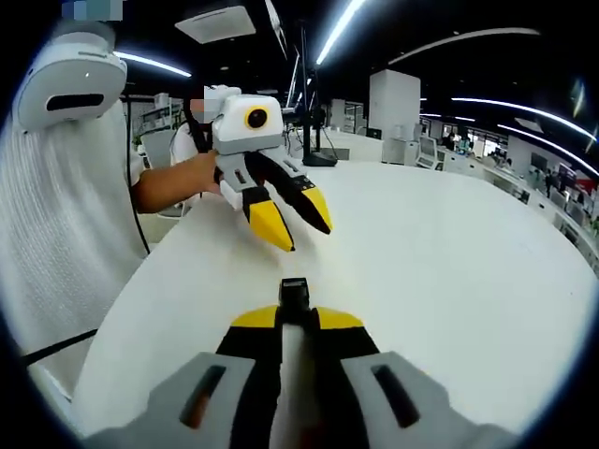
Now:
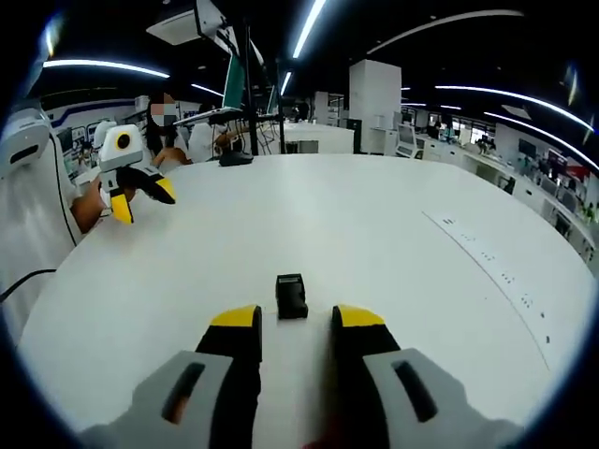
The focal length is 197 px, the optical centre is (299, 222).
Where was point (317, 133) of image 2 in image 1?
[346, 141]
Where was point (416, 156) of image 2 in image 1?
[436, 168]
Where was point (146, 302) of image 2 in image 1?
[388, 292]
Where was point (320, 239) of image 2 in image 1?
[458, 233]
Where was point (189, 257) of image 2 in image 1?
[387, 246]
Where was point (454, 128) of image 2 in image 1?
[469, 140]
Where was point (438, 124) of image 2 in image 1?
[452, 136]
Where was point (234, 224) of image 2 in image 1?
[394, 220]
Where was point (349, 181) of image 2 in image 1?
[434, 190]
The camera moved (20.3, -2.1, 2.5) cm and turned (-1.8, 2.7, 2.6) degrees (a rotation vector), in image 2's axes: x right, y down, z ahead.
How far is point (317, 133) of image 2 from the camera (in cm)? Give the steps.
Same point in image 1: (346, 141)
Lens distortion: too large to triangulate
Depth ≈ 193.1 cm
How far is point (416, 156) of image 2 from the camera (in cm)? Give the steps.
Same point in image 1: (436, 168)
Lens distortion: too large to triangulate
Depth ≈ 253.6 cm
